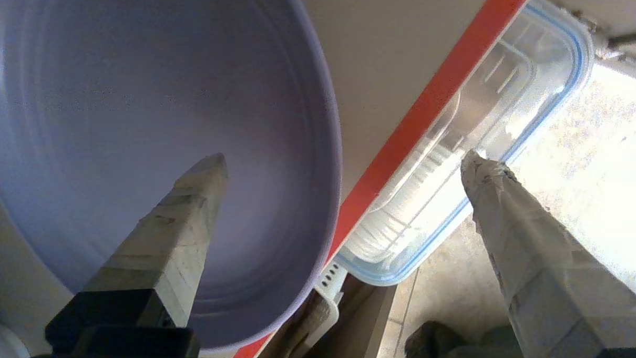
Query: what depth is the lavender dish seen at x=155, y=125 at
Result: It's 6.4 in away.
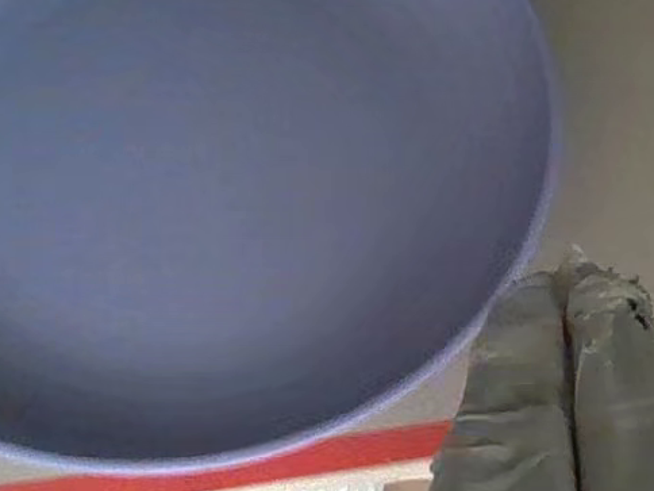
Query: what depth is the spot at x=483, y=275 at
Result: It's 8.7 in away.
